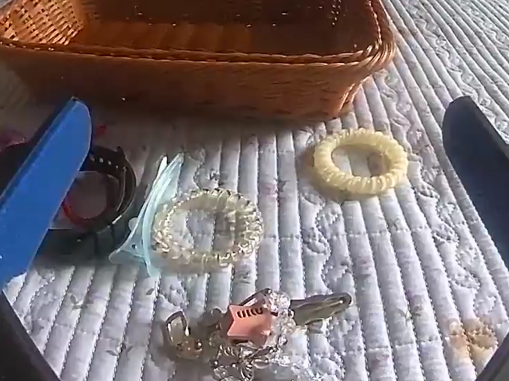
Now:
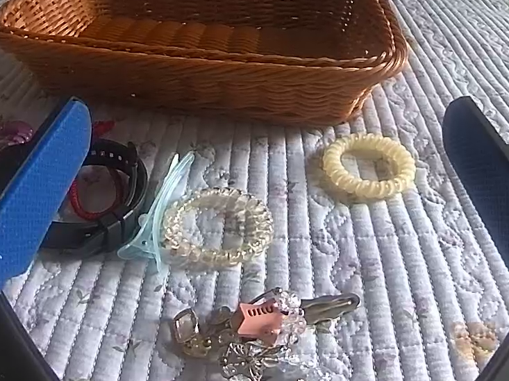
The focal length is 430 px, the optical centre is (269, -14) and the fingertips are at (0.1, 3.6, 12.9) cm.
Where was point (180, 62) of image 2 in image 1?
[166, 64]
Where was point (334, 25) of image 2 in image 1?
[324, 19]
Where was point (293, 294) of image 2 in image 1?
[283, 295]
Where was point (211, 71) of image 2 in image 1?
[198, 72]
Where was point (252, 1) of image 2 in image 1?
out of view
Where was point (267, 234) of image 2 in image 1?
[257, 235]
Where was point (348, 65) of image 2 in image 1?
[333, 60]
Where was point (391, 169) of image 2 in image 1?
[384, 163]
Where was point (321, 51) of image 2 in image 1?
[309, 47]
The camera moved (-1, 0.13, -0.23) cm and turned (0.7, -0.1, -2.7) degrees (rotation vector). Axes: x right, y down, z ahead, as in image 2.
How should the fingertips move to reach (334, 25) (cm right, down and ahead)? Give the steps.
In image 1: (324, 19)
Lens distortion: small
Without the rotation = (324, 19) rotated by (-0.7, 0.1, 2.7) degrees = (323, 27)
Disparity in x = 323 − 334 = -11 px
Pixels from centre = 323 − 269 = 54 px
Depth = (focal length × move right − pixels from centre × move ahead) ÷ disparity = (430 × (-1) − 54 × (-0.23)) ÷ (-11) = (-430 − (-12.42)) ÷ (-11) = -417.58 ÷ (-11) = 38.0 cm
Right of the camera = (x − centre x) × depth ÷ focal length = (334 − 269) × 38.0 ÷ 430 = 5.7 cm
Down from the camera = (y − centre y) × depth ÷ focal length = (25 − (-14)) × 38.0 ÷ 430 = 3.4 cm
From the fingertips = (right, down, depth) − fingertips = (5.7, 3.4, 38.0) − (0.1, 3.6, 12.9) = (5.6, -0.2, 25.1) cm
If I closed now, would that point be between the fingertips? no
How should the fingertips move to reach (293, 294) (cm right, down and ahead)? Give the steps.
In image 1: (283, 295)
Lens distortion: too large to triangulate
Depth ≈ 14.2 cm
Right of the camera ≈ 1.0 cm
Down from the camera ≈ 12.6 cm
From the fingertips = (right, down, depth) − fingertips = (1.0, 12.6, 14.2) − (0.1, 3.6, 12.9) = (0.9, 9.0, 1.3) cm
If I closed now, would that point be between the fingertips? no
